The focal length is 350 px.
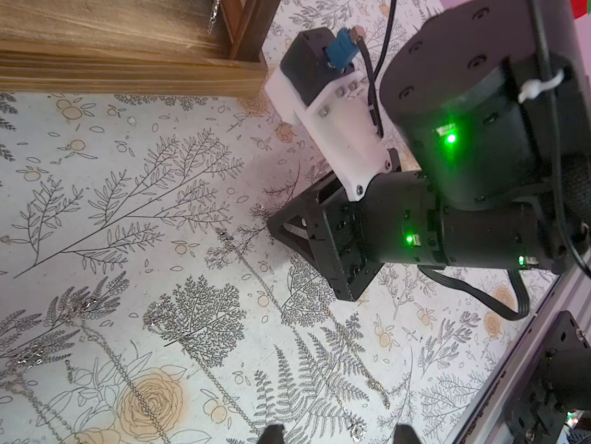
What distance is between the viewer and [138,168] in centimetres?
27.9

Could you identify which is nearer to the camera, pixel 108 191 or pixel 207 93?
pixel 108 191

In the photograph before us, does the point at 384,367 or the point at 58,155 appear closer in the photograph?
the point at 58,155

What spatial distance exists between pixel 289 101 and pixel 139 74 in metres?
0.138

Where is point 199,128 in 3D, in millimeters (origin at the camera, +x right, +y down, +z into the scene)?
(-76, -71, 307)

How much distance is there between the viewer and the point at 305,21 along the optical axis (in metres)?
0.398

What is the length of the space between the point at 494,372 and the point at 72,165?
415 millimetres

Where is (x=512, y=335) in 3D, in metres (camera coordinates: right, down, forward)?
(0.254, 0.125, 0.371)

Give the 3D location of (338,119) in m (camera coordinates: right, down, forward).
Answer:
(0.026, -0.054, 0.201)

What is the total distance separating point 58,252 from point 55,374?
0.226 ft

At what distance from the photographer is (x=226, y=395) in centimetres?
24.8

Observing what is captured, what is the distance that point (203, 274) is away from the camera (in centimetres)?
27.0

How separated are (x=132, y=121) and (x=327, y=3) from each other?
10.63 inches

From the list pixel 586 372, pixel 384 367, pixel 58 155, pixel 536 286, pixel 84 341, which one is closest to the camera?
pixel 84 341

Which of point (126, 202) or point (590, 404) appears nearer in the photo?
point (126, 202)

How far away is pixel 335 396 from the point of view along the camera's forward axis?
275mm

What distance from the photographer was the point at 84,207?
0.846 feet

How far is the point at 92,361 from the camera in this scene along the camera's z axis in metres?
0.232

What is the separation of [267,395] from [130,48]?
10.93 inches

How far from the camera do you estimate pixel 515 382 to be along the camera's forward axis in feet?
1.149

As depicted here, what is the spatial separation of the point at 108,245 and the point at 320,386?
179 mm

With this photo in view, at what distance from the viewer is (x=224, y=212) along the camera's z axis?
0.956 ft

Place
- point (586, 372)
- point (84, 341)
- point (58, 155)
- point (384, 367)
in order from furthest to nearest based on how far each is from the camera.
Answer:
1. point (586, 372)
2. point (384, 367)
3. point (58, 155)
4. point (84, 341)
